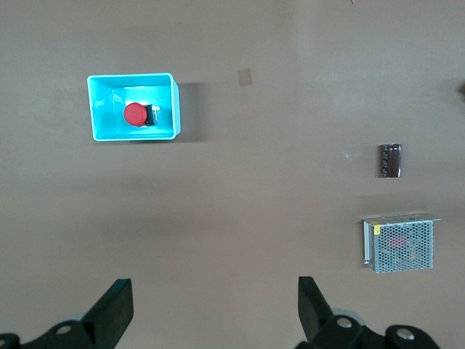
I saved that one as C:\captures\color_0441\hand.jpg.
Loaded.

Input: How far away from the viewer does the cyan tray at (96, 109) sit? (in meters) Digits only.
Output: 0.485
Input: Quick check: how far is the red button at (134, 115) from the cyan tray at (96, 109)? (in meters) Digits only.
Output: 0.077
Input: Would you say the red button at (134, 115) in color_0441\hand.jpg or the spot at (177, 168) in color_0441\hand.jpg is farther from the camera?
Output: spot at (177, 168) in color_0441\hand.jpg
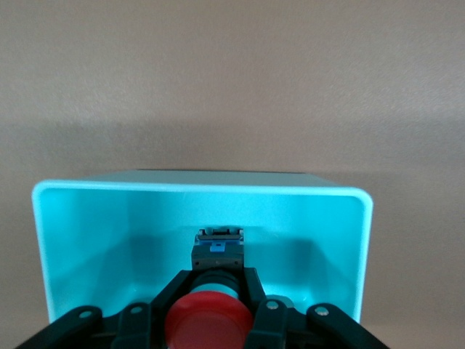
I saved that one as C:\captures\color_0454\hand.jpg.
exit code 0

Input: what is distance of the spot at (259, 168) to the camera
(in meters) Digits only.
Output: 0.185
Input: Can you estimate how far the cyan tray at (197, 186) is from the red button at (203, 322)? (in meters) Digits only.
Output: 0.053
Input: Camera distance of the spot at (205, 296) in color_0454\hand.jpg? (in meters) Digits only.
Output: 0.115
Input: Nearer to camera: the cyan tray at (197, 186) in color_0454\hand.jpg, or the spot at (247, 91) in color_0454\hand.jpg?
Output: cyan tray at (197, 186) in color_0454\hand.jpg
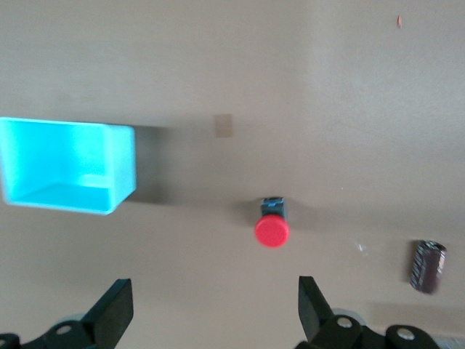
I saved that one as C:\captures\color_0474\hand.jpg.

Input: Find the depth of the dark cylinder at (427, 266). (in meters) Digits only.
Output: 0.353
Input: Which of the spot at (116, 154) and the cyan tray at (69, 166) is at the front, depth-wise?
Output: spot at (116, 154)
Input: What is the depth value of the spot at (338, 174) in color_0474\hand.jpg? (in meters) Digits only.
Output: 0.359
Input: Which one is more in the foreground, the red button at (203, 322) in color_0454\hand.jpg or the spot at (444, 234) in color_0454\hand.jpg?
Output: red button at (203, 322) in color_0454\hand.jpg
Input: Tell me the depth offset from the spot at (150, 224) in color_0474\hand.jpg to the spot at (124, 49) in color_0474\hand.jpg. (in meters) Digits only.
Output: -0.057
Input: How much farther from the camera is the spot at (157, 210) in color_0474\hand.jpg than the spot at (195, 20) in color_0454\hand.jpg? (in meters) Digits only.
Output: 0.237
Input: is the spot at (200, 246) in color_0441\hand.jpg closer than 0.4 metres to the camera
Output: No
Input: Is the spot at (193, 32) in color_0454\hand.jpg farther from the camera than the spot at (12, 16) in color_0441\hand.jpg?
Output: No
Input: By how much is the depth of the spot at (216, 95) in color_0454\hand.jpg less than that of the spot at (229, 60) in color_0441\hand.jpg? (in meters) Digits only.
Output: 0.344
